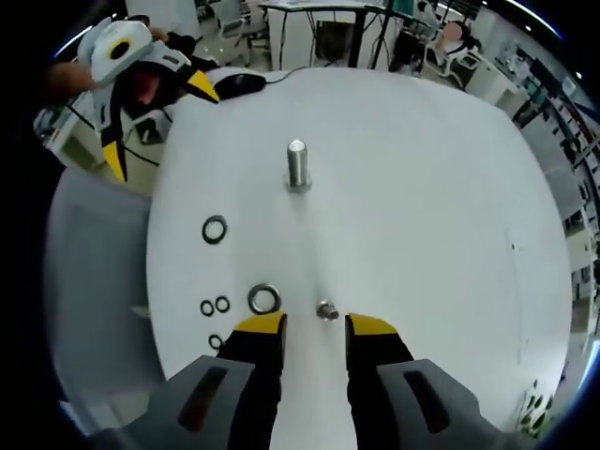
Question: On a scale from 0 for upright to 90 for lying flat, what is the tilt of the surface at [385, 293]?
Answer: around 90 degrees

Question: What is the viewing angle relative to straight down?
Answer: around 20 degrees

